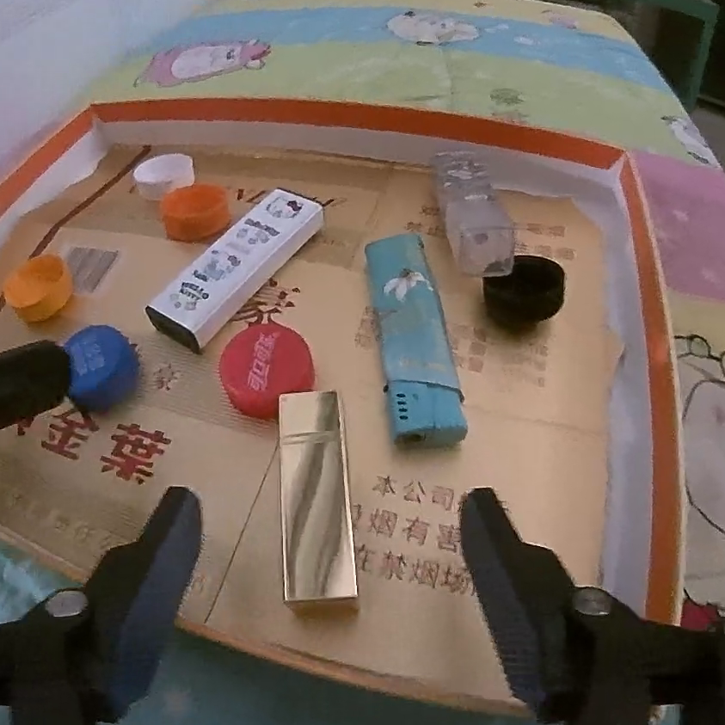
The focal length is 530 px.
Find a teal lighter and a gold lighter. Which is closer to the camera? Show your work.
Teal lighter: pixel (418, 362), depth ≈ 16.1 cm
Gold lighter: pixel (317, 532), depth ≈ 12.9 cm
Compare the depths: 12.9 < 16.1
Closer to the camera: gold lighter
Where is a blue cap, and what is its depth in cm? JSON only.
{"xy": [102, 358], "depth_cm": 16.9}
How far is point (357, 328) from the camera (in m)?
0.185
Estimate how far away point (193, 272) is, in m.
0.189
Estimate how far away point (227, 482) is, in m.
0.155
